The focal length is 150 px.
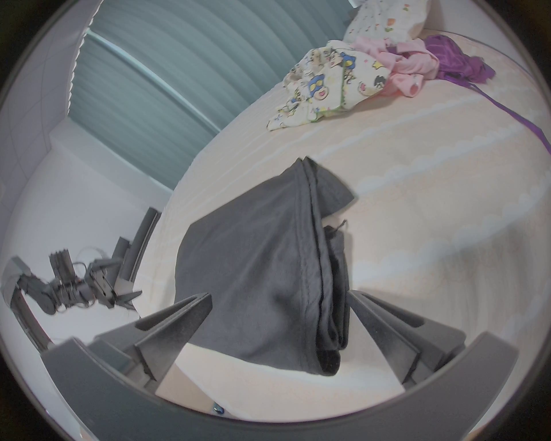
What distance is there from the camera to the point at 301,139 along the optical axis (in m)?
0.239

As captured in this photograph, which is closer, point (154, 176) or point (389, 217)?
point (389, 217)

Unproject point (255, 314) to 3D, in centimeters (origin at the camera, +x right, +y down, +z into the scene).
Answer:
(-1.8, 8.5, 12.1)

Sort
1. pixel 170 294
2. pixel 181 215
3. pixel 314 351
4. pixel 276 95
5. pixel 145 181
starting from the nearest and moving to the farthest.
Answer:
pixel 314 351 < pixel 170 294 < pixel 181 215 < pixel 276 95 < pixel 145 181

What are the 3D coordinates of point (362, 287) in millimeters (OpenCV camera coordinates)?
(63, 49, 94)

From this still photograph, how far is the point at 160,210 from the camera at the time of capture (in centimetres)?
206.3

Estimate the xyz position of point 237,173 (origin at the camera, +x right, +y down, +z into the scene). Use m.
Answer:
(-0.089, -0.112, 0.340)

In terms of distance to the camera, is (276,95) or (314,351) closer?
(314,351)

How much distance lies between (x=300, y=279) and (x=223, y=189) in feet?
0.991

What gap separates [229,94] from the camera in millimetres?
1142

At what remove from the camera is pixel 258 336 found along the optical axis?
109 mm

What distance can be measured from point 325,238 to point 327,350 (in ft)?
0.281

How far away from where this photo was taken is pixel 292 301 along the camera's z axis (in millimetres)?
109

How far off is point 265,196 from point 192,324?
16.2 cm

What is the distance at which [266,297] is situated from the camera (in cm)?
12.3

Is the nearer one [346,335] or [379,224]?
[346,335]

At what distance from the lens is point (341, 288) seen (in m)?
0.099

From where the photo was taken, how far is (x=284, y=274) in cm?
12.7

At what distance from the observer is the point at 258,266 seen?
0.481 feet

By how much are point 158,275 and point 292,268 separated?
52.1 cm

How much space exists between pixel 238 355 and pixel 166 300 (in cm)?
30.0

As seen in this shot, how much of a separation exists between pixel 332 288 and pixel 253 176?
0.788 feet

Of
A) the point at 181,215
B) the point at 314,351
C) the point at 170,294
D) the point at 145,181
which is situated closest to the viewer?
the point at 314,351
